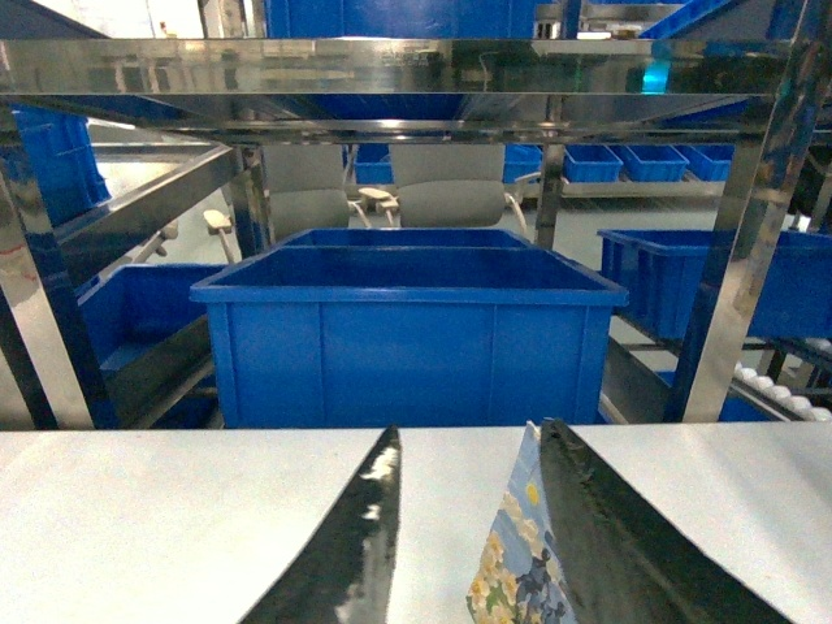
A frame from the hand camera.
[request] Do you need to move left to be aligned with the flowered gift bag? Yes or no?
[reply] no
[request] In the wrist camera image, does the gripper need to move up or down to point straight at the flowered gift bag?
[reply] down
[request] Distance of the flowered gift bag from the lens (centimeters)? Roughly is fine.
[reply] 31
